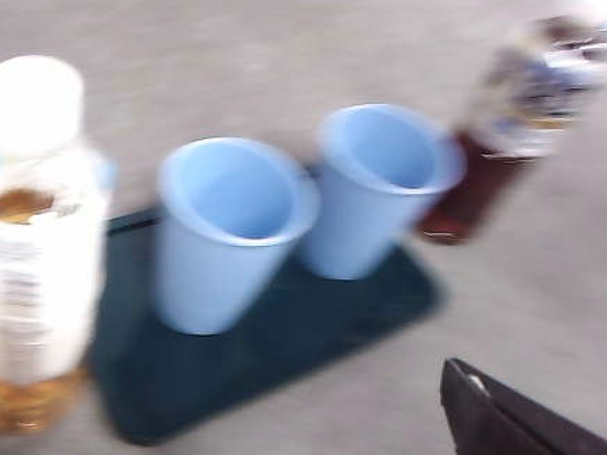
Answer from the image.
Query: Left or right: which lateral move takes the gripper away from the blue cup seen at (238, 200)? Return JSON.
Result: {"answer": "left"}
Query: which way does the dark bottle move in the image to get to the blue cup, up or down? Return JSON.
Result: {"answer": "down"}
Query: Using the dark bottle as the anchor, say whether the white cap seen at (28, 94) is right or left of it in the image. Return JSON.
Result: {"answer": "left"}
Query: Moving the white cap seen at (28, 94) so it sits at the dark bottle: farther from the camera, or closer to the camera? Return JSON.
Result: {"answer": "farther"}
Query: Assuming the white cap seen at (28, 94) stays put, should the blue cup be carried down or up in the picture to reach it? Return JSON.
Result: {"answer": "up"}
Query: Does pushing the gripper 5 inches ahead make its fingertips undershoot the blue cup? Return JSON.
Result: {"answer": true}
